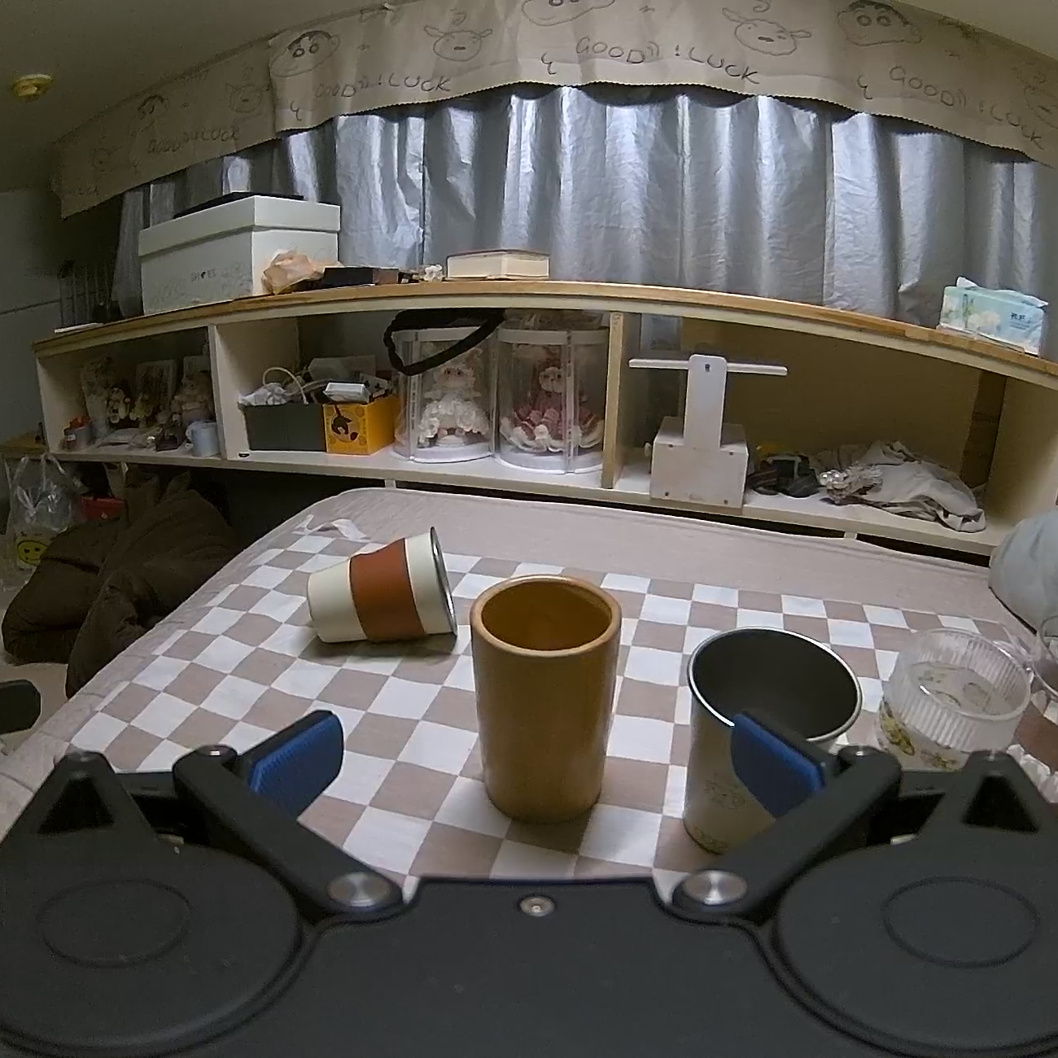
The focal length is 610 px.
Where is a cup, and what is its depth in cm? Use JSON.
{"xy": [549, 633], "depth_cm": 32.0}
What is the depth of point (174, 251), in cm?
84.0
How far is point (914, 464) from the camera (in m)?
0.806
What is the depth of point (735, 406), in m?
0.985
